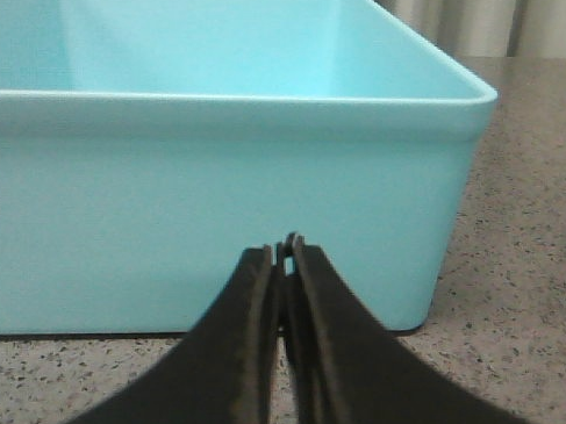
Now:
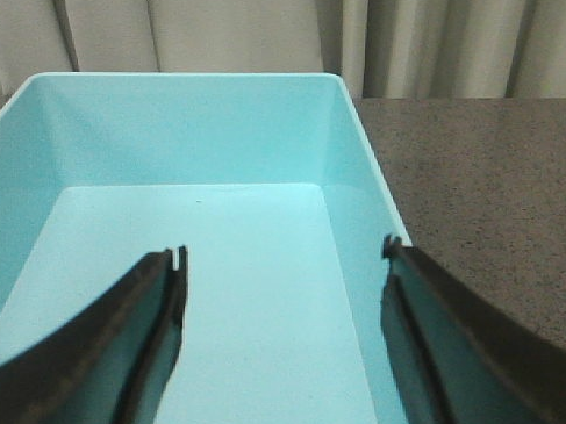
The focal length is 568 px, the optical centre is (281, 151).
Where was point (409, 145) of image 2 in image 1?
hidden
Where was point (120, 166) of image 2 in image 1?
[130, 75]
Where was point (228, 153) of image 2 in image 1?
[237, 63]
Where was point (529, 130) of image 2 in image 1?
[533, 73]
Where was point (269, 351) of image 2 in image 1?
hidden
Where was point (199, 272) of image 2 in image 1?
hidden
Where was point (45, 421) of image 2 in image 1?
on the gripper
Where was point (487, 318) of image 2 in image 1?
on the gripper
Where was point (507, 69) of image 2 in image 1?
[509, 24]
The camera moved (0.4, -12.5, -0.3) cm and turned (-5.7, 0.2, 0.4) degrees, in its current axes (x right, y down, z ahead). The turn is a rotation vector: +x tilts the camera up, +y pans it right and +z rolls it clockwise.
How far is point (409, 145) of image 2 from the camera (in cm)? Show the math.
In image 1: hidden, so can't triangulate
Estimated depth ≈ 57.2 cm
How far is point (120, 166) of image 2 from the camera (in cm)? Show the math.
In image 1: (130, 75)
Lens distortion: small
Corrected for the turn = (130, 75) rotated by (5.7, -0.2, -0.4) degrees = (124, 18)
Disparity in y = 18 − 166 = -148 px
Pixels from centre = 18 − 151 = -133 px
Depth = (focal length × move down − pixels from centre × move ahead) ÷ disparity = (568 × (-12.5) − (-133) × (-0.3)) ÷ (-148) = (-7100 − 39.9) ÷ (-148) = -7139.9 ÷ (-148) = 48.2 cm
